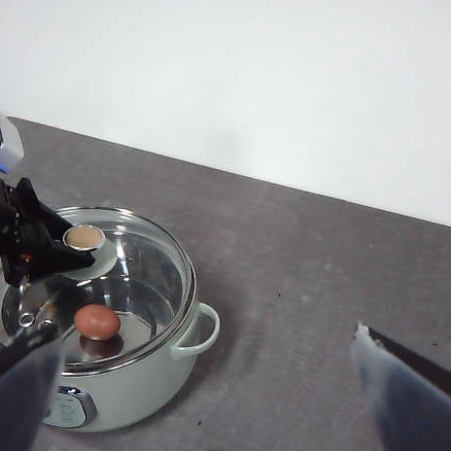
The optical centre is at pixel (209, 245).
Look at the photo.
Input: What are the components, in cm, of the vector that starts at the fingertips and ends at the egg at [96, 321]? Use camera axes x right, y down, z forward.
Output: -13.5, 6.6, 42.2
